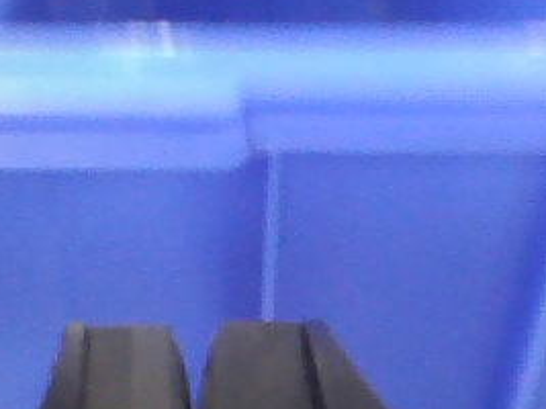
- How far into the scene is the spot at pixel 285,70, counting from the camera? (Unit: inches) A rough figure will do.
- 8 in
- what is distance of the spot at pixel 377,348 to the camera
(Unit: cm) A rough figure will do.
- 27 cm
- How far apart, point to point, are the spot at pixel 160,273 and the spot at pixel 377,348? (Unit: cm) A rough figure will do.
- 6 cm
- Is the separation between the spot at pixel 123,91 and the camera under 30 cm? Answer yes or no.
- yes
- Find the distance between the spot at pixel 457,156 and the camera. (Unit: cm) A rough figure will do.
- 23 cm
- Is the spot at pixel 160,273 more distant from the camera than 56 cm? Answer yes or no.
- no
